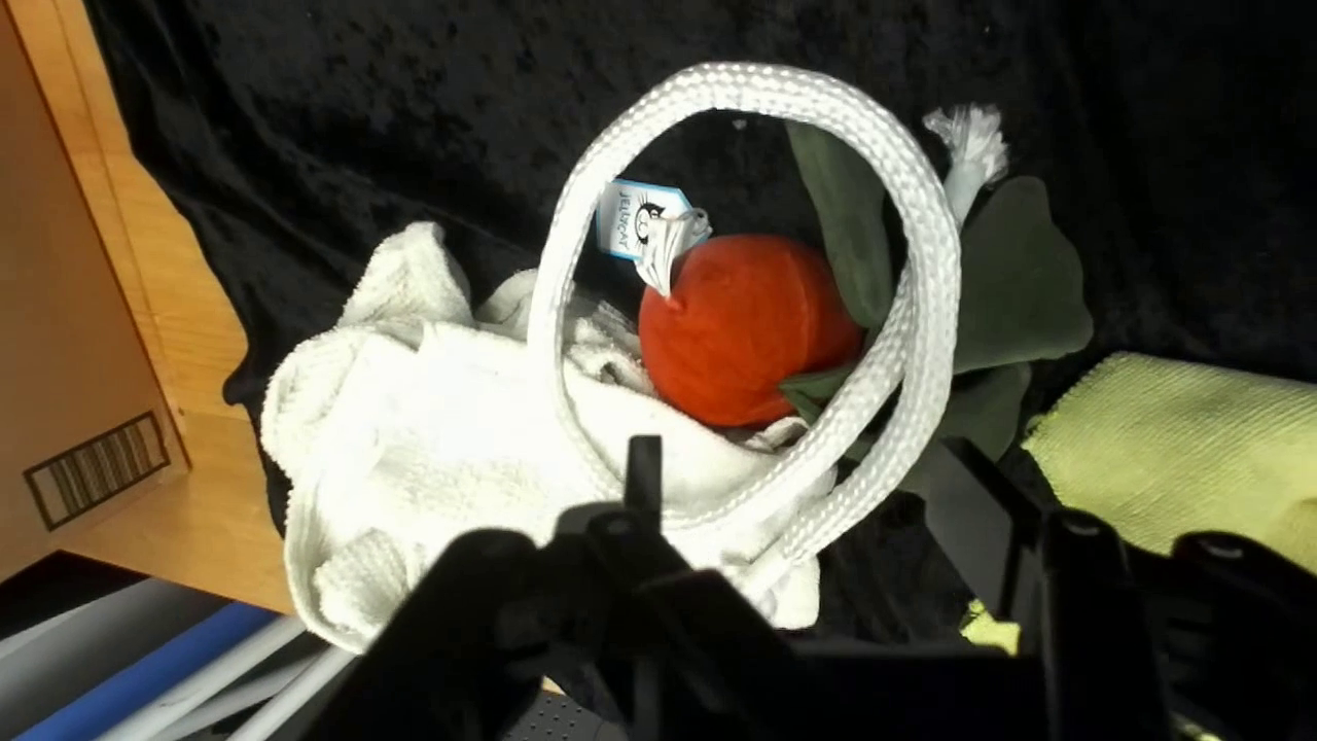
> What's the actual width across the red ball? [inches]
2.8
